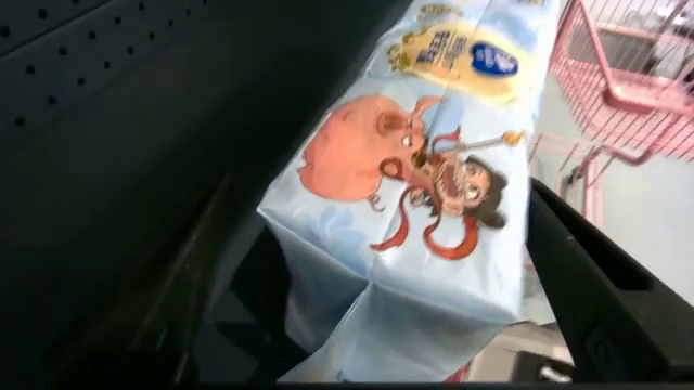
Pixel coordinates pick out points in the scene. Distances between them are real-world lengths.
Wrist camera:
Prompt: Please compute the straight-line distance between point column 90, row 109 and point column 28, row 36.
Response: Somewhere around 5.9 cm.

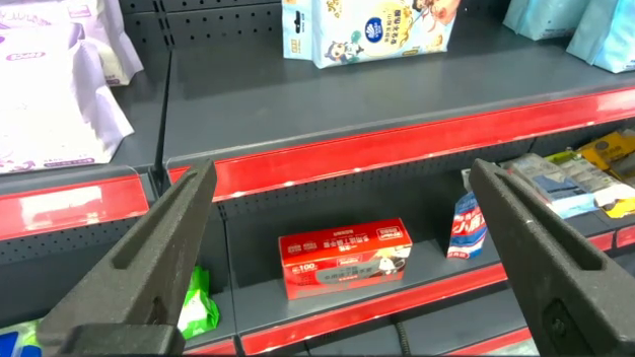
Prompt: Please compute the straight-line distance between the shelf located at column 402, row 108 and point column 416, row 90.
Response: Somewhere around 5.0 cm.

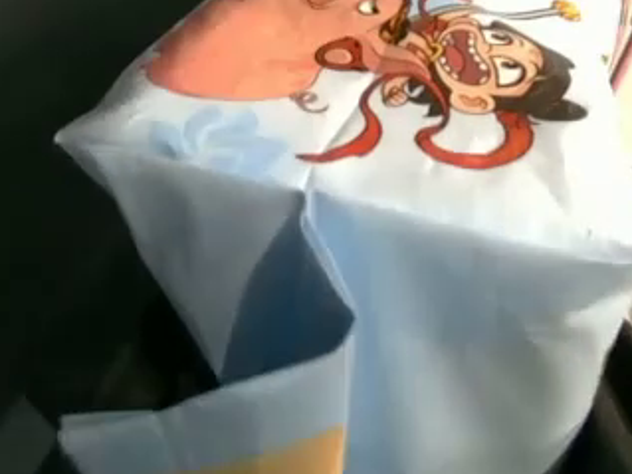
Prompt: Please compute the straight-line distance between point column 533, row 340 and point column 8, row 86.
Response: Somewhere around 26.3 cm.

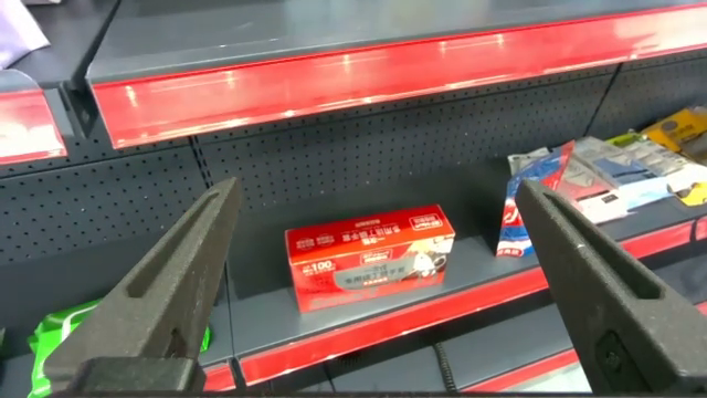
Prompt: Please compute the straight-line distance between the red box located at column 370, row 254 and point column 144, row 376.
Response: Somewhere around 45.0 cm.

